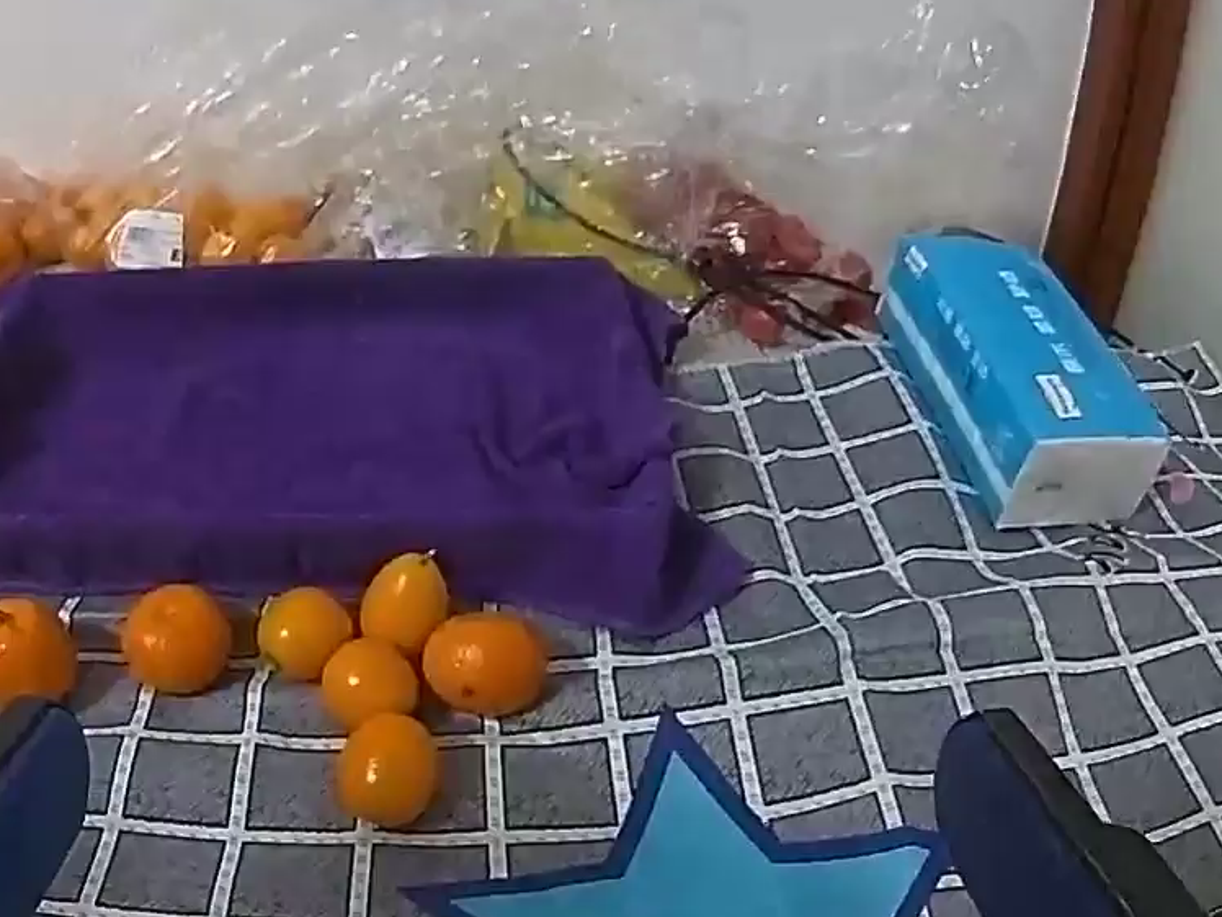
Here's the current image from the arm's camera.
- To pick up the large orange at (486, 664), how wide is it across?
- 4.1cm
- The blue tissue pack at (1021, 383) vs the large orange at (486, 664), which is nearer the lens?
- the large orange
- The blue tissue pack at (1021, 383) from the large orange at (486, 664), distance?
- 26.0cm
